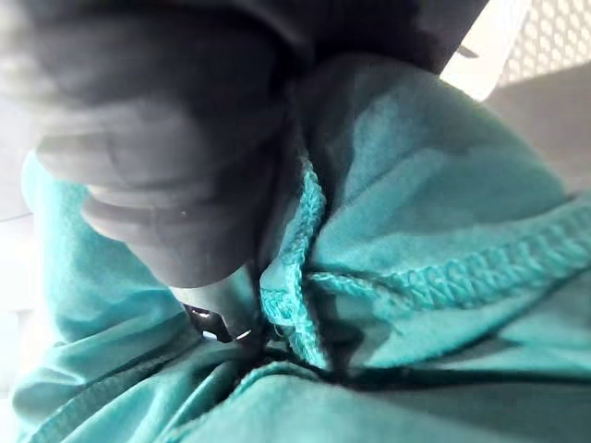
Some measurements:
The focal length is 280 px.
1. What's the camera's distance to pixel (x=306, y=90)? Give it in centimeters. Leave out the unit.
7.0
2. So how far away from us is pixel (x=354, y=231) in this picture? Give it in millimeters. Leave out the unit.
58
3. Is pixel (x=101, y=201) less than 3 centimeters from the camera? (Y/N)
N
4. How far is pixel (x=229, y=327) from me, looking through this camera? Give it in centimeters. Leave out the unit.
8.0
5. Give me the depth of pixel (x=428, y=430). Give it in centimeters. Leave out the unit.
6.3
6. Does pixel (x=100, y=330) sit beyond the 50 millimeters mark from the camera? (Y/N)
Y
